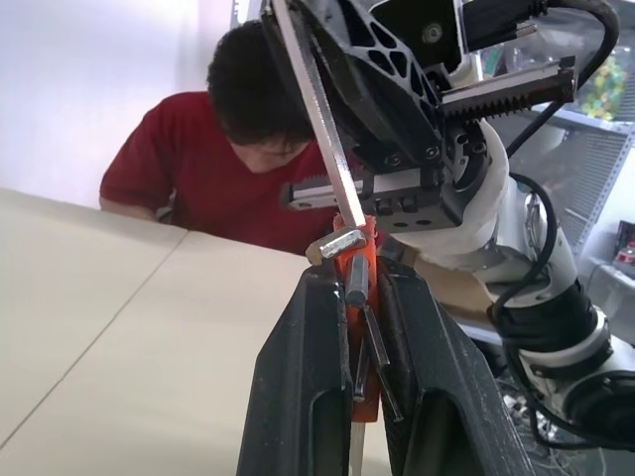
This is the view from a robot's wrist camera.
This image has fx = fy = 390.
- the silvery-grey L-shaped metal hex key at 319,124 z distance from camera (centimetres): 8.8
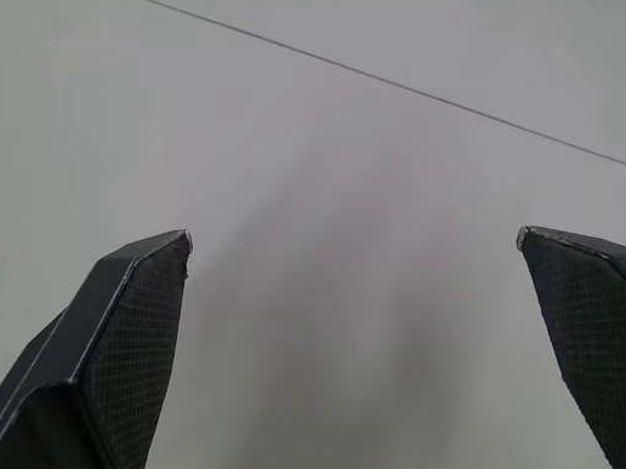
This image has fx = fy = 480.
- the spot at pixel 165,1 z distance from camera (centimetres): 25.5
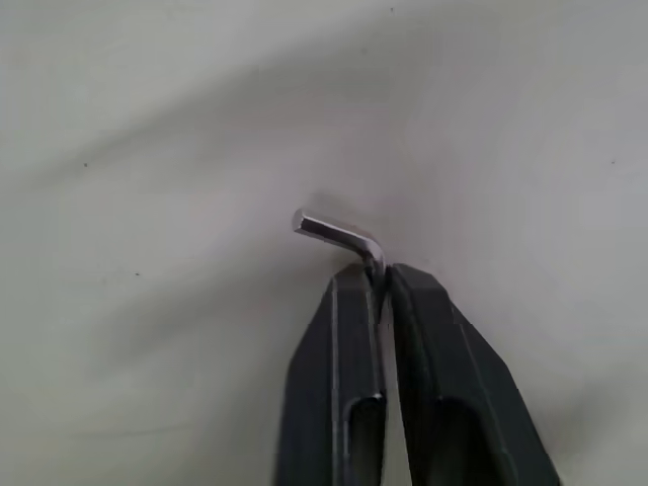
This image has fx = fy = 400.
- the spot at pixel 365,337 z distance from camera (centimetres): 6.7
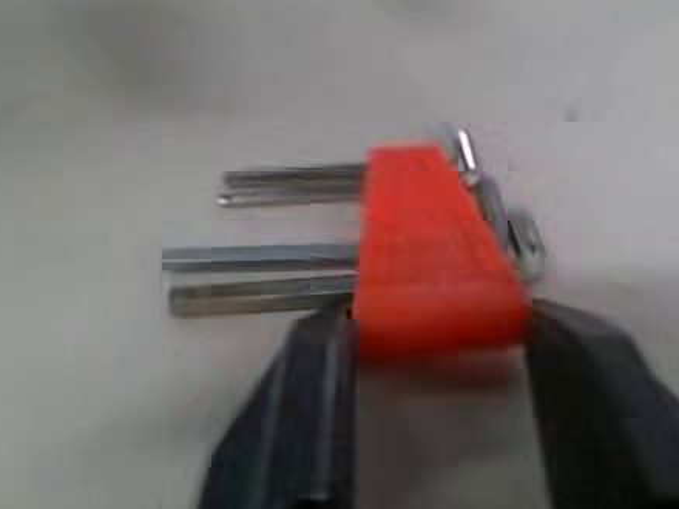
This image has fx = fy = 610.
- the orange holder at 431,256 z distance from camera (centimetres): 10.3
